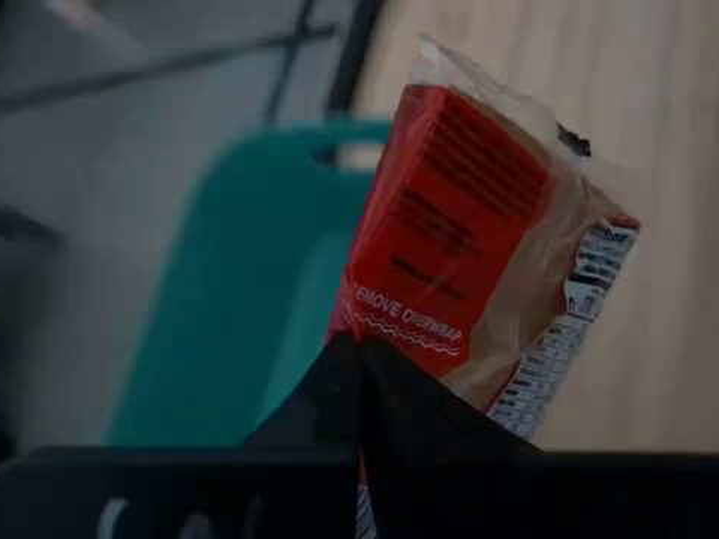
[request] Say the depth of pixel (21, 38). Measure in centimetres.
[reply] Pixel (21, 38) sits about 334.6cm away.
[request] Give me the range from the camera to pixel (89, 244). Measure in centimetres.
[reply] The camera is 213.0cm from pixel (89, 244).
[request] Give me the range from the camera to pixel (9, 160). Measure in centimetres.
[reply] It's 277.8cm away.
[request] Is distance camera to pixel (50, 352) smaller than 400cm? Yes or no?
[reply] yes
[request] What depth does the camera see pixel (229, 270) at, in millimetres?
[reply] About 315mm.
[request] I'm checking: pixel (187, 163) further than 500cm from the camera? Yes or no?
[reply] no
